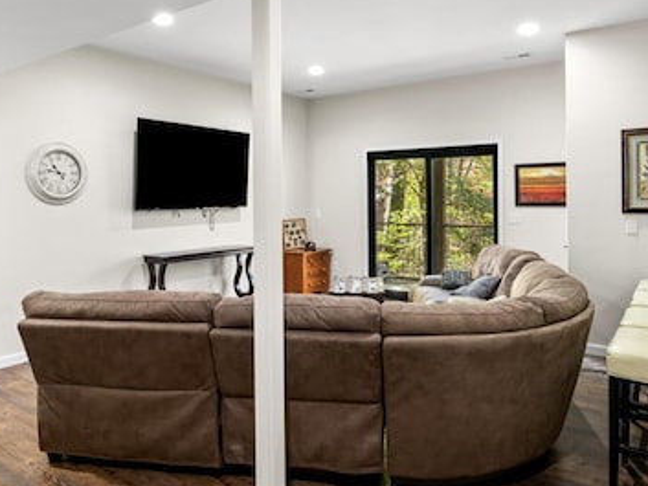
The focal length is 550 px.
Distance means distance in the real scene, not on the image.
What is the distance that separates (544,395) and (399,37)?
316 centimetres

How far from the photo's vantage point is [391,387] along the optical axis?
2525 millimetres

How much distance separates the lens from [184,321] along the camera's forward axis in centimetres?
263

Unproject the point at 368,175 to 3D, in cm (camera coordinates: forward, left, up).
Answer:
(709, -55, 89)

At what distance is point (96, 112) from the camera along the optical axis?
15.9ft

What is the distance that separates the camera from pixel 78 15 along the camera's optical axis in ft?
9.43

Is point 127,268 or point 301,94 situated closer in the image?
point 127,268

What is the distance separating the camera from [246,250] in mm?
6144

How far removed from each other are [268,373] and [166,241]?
364cm

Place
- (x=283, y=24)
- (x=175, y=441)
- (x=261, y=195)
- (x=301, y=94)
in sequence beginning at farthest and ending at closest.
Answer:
(x=301, y=94) > (x=283, y=24) > (x=175, y=441) > (x=261, y=195)

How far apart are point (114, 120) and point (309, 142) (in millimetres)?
3055

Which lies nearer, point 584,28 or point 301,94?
point 584,28

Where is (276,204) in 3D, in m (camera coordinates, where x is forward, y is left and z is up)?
(2.28, 0.20, 0.17)

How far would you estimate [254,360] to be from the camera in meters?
2.48

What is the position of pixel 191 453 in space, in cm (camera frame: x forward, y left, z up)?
(273, 65, -102)

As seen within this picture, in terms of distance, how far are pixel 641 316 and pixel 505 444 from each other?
1159 millimetres

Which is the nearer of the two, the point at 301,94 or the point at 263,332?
the point at 263,332

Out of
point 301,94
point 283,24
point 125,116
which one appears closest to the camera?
point 283,24

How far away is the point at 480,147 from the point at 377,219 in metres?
1.59

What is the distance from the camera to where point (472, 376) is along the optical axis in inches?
97.5

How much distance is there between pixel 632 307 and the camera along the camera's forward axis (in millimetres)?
3415

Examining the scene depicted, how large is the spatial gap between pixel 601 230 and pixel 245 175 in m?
3.69

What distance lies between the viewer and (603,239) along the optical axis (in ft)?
15.2
